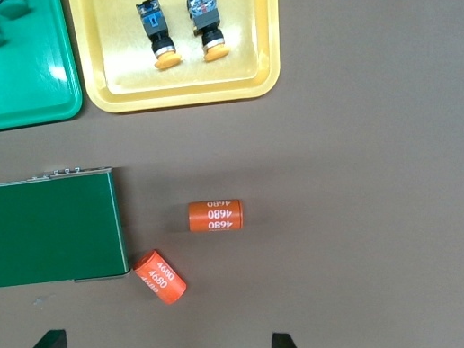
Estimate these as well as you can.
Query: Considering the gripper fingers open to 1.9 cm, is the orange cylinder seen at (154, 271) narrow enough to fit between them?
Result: nope
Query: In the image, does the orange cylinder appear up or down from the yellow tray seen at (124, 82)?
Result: down
